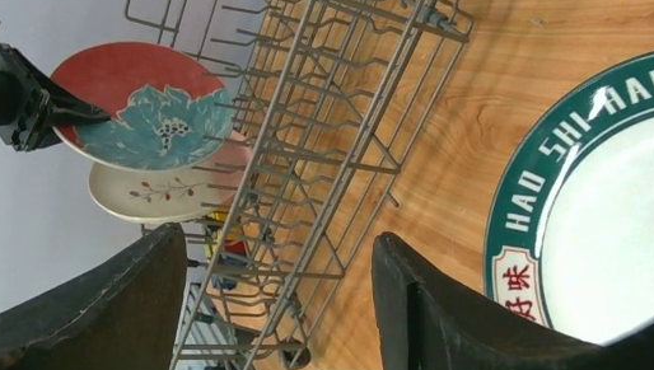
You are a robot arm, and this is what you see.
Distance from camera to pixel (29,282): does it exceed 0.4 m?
yes
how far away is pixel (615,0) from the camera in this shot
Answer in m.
Maybe 0.333 m.
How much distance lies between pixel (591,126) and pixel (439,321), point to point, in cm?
About 23.8 cm, straight-line.
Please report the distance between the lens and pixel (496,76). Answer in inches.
That's 16.0 in.
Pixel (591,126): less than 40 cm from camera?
yes
